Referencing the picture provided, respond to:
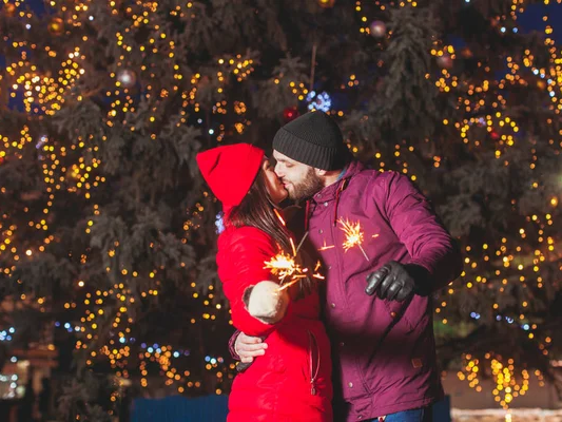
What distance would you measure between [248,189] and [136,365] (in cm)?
715

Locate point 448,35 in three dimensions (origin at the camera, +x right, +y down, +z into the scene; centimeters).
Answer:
(213, -224, 992)

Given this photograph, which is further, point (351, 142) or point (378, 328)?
point (351, 142)

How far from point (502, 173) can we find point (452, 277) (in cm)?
560

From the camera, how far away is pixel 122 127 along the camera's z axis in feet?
25.3

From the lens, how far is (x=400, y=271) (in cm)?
225

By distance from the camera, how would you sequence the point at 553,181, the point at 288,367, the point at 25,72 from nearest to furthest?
the point at 288,367 < the point at 553,181 < the point at 25,72

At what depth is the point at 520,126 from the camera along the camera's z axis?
9.78 m

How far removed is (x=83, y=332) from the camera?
340 inches

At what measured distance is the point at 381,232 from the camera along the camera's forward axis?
9.60ft

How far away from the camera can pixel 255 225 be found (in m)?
2.87

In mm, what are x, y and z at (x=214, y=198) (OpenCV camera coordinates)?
(-721, -132, 8483)

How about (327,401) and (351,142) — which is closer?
(327,401)

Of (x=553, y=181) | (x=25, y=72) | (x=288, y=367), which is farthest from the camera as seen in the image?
(x=25, y=72)

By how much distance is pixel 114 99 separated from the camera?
29.0 ft

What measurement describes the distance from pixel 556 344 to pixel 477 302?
1879mm

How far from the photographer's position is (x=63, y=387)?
8592mm

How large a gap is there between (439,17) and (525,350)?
4.12m

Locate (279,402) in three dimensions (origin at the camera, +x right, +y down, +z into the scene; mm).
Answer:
(-4, 649, 2649)

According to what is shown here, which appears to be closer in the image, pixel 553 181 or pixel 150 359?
pixel 553 181

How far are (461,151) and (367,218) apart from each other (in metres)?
6.64

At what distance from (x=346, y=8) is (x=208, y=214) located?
117 inches

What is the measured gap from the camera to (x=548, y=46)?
32.0 feet
